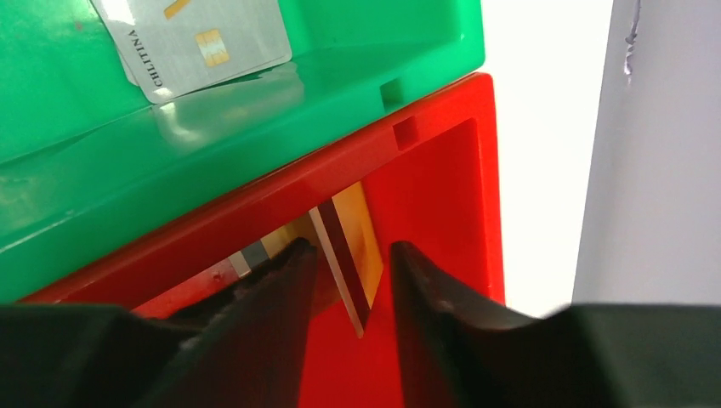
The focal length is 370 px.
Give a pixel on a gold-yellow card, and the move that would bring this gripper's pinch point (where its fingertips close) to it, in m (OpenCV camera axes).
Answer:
(367, 246), offset (0.007, 0.003, 0.029)

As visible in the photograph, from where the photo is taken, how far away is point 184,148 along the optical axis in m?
0.074

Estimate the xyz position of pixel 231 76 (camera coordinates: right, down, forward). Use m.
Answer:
(-0.046, -0.047, 0.135)

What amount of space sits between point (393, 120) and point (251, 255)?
9.5 cm

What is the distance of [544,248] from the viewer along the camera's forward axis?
0.330 meters

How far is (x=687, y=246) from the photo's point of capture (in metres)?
0.307

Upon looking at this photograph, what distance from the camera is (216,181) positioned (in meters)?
0.073

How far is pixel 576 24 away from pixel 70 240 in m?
0.312

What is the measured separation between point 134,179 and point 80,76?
7.5 centimetres

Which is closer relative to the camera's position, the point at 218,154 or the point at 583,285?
the point at 218,154

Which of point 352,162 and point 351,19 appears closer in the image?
point 352,162

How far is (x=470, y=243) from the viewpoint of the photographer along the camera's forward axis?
0.437 ft

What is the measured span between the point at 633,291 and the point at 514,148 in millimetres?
227

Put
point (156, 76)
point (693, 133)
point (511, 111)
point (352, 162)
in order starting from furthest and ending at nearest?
point (693, 133) → point (511, 111) → point (156, 76) → point (352, 162)

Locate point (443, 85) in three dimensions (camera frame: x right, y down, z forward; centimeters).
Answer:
(2.3, -3.2, 9.9)

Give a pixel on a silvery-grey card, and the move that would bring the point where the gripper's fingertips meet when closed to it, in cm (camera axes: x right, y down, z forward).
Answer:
(200, 42), offset (-5.2, -7.3, -2.4)

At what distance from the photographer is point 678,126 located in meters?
0.287

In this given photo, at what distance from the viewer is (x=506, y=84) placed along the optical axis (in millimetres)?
234

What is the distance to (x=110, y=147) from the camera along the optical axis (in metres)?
0.094
